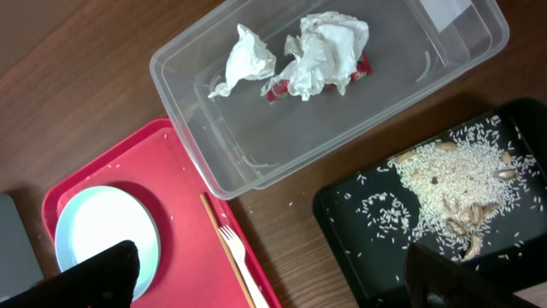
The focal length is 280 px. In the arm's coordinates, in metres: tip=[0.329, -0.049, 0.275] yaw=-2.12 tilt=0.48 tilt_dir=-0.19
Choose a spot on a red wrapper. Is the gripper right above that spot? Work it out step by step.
Red wrapper: pixel (275, 91)
Spot straight below the gripper: (309, 182)
Error right in the picture ≈ -0.042 m
Error up in the picture ≈ 0.117 m
Picture right, in the arm's axes = (cos(yaw), sin(yaw)) = (cos(-2.12), sin(-2.12)) = (-0.522, -0.853)
Picture up, in the arm's axes = (-sin(yaw), cos(yaw)) = (0.853, -0.522)
Move = error right × picture right + error up × picture up = -0.042 × (-0.522, -0.853) + 0.117 × (0.853, -0.522) = (0.122, -0.025) m
Target = tip + move = (0.329, -0.049) + (0.122, -0.025) = (0.451, -0.074) m
Length of the move = √(0.122² + (-0.025)²) = 0.125 m
Lined up (within 0.02 m)? 0.125 ≥ 0.02, so no
